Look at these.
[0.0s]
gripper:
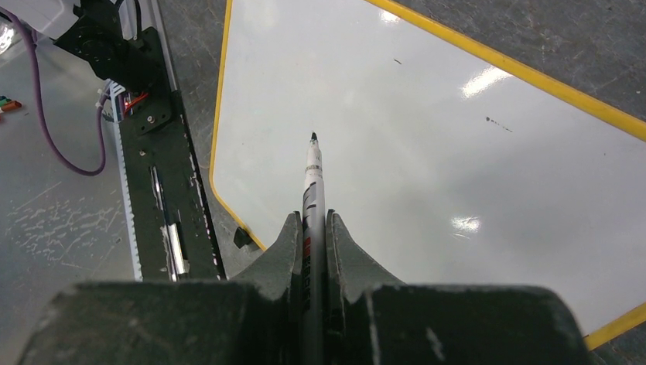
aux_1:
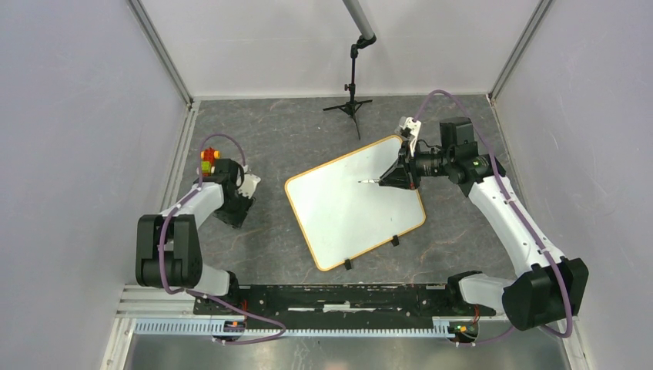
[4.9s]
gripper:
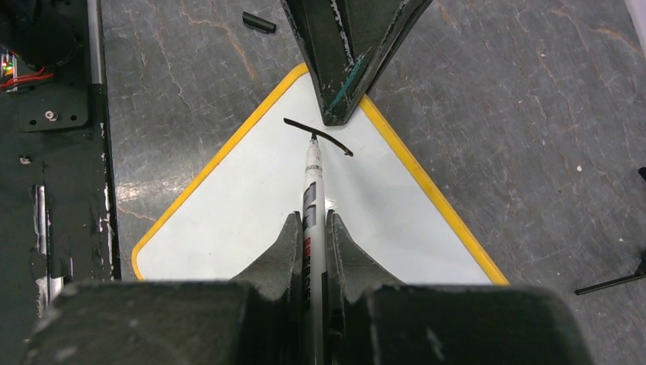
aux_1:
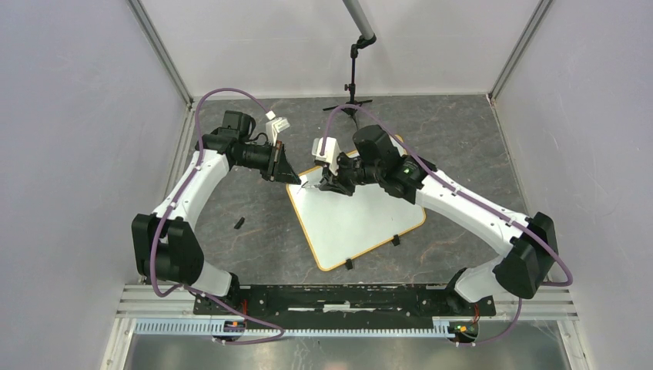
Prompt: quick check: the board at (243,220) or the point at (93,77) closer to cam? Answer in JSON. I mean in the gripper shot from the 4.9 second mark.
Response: {"value": "board at (243,220)"}

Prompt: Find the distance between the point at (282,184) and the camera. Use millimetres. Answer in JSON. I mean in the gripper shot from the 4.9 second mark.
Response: {"value_mm": 218}

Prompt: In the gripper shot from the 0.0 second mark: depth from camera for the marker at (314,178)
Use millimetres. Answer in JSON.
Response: {"value_mm": 157}

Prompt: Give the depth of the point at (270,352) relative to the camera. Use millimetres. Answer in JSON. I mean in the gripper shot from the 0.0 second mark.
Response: {"value_mm": 46}

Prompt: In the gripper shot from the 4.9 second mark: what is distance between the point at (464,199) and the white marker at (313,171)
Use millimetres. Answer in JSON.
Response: {"value_mm": 294}

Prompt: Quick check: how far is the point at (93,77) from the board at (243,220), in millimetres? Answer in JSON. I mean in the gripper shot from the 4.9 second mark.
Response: {"value_mm": 284}

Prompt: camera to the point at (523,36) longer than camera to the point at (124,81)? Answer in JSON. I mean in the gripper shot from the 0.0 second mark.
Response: {"value": false}

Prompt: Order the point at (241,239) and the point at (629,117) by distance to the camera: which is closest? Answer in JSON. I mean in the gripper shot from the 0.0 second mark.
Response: {"value": "point at (629,117)"}

